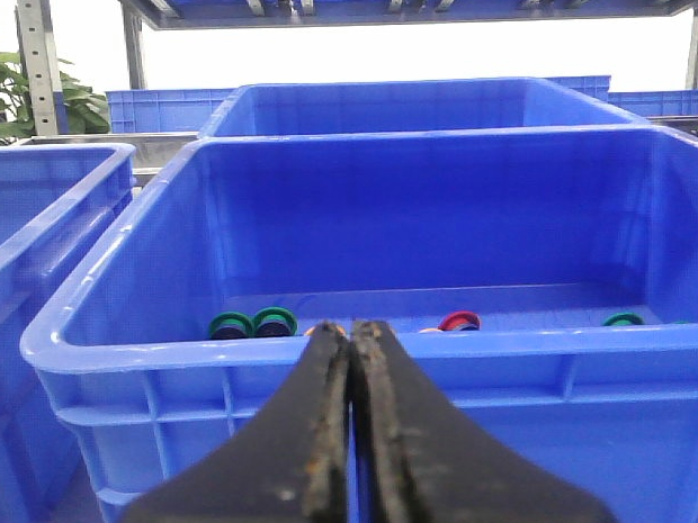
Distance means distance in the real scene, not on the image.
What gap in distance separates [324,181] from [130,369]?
0.321 metres

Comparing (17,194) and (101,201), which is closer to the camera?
(101,201)

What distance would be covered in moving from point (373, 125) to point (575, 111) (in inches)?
11.31

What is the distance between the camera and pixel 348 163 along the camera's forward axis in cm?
49.2

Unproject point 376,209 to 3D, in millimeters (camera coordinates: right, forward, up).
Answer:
(26, 514, 48)

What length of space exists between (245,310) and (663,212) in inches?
15.13

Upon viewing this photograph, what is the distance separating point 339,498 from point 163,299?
316 millimetres

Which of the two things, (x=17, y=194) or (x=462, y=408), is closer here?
(x=462, y=408)

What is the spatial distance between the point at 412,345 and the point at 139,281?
7.07 inches

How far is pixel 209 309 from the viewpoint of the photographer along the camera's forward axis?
0.483m

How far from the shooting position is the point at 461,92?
0.792 meters

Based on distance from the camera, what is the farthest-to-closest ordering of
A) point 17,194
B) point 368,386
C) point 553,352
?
point 17,194, point 553,352, point 368,386

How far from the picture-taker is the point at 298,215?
513mm

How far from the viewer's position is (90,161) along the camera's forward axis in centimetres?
48.4

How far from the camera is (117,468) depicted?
9.32 inches

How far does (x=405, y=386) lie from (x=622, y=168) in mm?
494

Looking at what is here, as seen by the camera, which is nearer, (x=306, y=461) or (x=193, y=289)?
(x=306, y=461)

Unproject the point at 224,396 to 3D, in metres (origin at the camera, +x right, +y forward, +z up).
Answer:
(-0.048, 0.215, -0.052)

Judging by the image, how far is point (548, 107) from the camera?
71.2cm

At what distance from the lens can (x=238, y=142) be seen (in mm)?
480

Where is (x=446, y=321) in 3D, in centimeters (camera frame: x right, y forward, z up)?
(8.0, 45.7, -4.9)

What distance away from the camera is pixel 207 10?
199.0 centimetres

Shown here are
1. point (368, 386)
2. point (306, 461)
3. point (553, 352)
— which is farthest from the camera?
point (553, 352)
